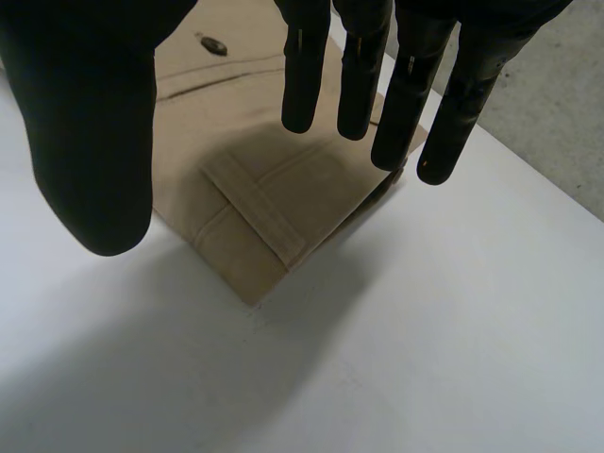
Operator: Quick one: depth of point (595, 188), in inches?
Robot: 20.9 in
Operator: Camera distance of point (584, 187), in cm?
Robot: 53.9 cm
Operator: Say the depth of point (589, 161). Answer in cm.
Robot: 52.6 cm
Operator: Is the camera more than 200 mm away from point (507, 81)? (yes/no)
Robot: yes
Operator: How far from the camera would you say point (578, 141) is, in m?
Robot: 0.525 m
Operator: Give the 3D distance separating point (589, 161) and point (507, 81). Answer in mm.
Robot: 163 mm
